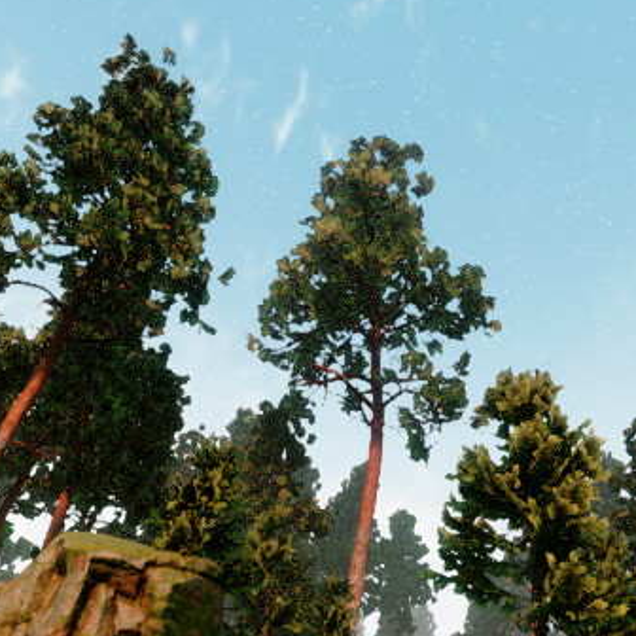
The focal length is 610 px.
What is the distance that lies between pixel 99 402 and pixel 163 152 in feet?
43.3

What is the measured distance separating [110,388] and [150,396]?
875 centimetres

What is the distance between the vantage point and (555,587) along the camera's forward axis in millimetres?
12578

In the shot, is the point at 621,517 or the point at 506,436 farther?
the point at 621,517

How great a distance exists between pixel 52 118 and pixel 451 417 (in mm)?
32786

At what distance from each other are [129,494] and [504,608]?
96.7ft

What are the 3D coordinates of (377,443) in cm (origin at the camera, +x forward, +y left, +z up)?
(5088, -529, -1106)

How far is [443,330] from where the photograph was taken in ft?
189

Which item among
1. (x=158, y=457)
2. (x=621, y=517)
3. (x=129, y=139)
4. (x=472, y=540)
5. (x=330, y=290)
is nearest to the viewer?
(x=472, y=540)

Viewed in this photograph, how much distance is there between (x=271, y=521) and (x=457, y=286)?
26.6 metres

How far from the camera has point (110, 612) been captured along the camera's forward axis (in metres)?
11.6

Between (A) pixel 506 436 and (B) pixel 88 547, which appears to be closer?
(B) pixel 88 547

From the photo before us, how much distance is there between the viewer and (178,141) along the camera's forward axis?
1305 inches

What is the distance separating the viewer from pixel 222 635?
127 ft

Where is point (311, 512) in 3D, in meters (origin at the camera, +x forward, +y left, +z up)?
(54.46, 0.49, -18.25)

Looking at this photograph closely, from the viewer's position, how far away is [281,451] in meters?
56.1

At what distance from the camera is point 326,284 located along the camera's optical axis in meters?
55.7

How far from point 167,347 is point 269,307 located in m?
13.0

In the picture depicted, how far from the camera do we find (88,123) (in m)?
32.5

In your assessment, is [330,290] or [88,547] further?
[330,290]

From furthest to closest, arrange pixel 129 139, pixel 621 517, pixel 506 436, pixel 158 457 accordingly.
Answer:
pixel 621 517 → pixel 158 457 → pixel 129 139 → pixel 506 436

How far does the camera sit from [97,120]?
3397 cm

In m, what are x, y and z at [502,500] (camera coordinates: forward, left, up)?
(16.13, -5.28, -5.21)
